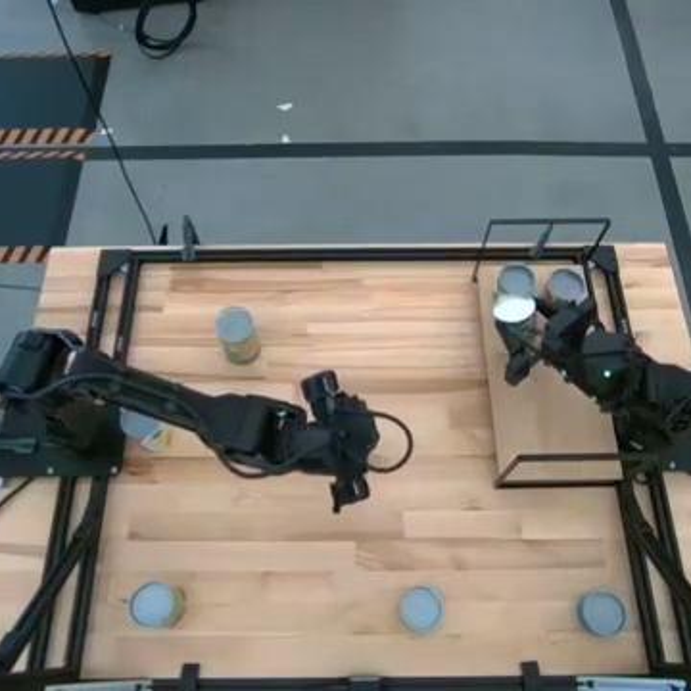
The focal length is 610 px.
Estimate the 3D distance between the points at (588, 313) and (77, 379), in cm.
72.2
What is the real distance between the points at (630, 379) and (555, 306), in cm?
17.5
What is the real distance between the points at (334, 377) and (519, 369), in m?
0.285
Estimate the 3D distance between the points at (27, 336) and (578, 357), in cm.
73.2
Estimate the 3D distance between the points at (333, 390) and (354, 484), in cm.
12.8
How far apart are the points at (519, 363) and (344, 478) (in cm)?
31.7
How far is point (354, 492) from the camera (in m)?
0.808
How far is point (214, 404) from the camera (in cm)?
69.4
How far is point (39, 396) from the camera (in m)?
0.652
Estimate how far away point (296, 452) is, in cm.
71.5
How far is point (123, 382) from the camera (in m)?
0.660
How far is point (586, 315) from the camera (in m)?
0.941
